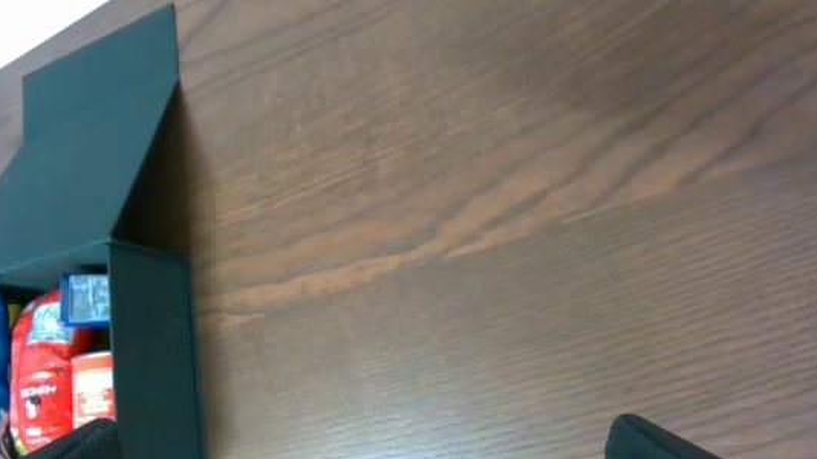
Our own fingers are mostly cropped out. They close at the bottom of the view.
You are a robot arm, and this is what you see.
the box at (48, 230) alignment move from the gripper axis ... left by 23.6 cm / down by 5.4 cm
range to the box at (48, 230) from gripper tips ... 36.9 cm
